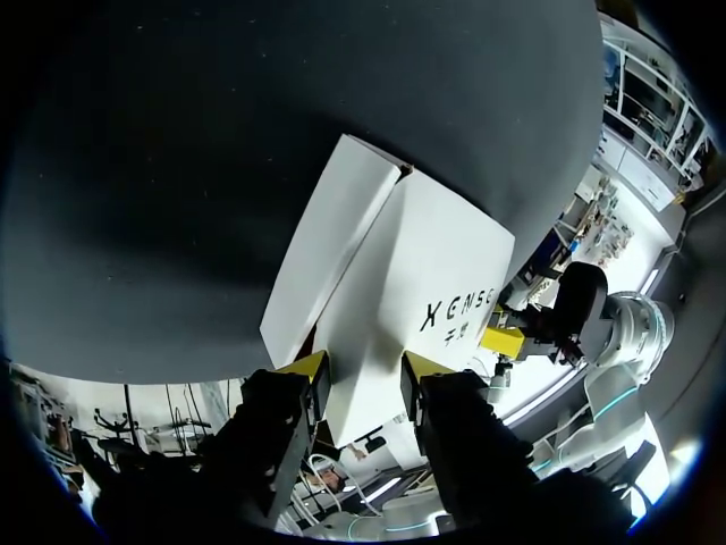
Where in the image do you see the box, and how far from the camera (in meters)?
(420,250), 0.105 meters

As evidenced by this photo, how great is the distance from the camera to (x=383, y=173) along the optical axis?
83 millimetres

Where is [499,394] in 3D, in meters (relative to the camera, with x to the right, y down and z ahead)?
(0.782, 0.741, 1.093)

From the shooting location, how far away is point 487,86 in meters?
0.107

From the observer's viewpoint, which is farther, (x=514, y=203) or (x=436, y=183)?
(x=514, y=203)

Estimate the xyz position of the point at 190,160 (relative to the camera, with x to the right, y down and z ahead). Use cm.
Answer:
(-6.6, -4.0, 6.6)

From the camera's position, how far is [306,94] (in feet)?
0.243

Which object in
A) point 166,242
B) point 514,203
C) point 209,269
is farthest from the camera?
point 514,203

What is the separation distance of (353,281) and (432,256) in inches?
1.62

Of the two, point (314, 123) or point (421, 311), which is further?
point (421, 311)

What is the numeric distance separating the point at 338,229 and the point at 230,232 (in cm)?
5.2

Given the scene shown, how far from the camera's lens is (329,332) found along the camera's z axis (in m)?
0.114

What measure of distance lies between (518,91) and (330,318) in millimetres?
212

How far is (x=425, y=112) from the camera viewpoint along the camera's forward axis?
0.106m

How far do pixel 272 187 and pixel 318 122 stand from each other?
0.035 metres

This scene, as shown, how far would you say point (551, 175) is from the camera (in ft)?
0.877

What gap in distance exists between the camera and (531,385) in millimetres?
3518

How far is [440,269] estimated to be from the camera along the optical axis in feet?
0.404
